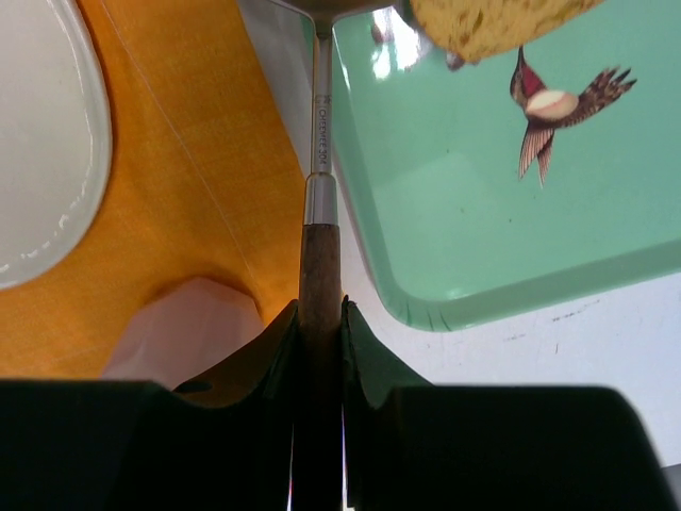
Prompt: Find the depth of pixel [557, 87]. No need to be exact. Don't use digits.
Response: One hundred ninety millimetres.

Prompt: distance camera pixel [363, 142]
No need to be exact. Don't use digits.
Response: One hundred ninety-six millimetres.

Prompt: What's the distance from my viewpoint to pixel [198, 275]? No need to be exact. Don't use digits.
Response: Two hundred twenty-nine millimetres.

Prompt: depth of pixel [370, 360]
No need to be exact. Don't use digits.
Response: Ninety-one millimetres.

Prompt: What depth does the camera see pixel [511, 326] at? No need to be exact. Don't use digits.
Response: Two hundred eighty-seven millimetres.

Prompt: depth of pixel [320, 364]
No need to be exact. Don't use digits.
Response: One hundred seven millimetres.

